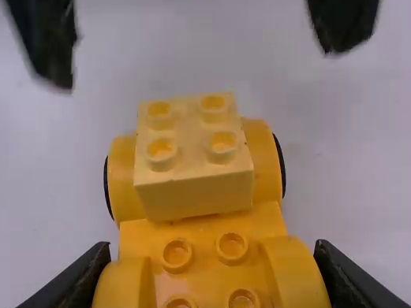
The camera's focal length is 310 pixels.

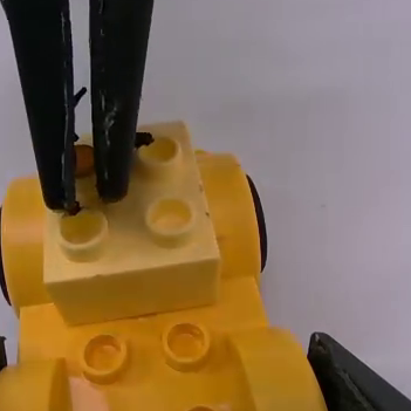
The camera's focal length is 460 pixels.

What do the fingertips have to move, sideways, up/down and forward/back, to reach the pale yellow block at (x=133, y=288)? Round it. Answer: 0.01 m to the left / 0.02 m up / 0.00 m back
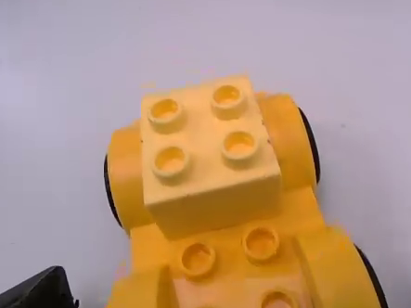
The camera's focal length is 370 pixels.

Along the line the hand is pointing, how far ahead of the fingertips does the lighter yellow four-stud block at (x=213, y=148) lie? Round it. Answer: around 0.01 m
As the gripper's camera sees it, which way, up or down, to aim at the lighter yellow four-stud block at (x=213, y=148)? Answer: up
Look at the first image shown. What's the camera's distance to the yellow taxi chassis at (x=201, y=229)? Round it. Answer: around 0.09 m
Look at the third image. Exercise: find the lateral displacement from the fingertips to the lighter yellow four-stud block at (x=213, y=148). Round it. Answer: 0.01 m to the left
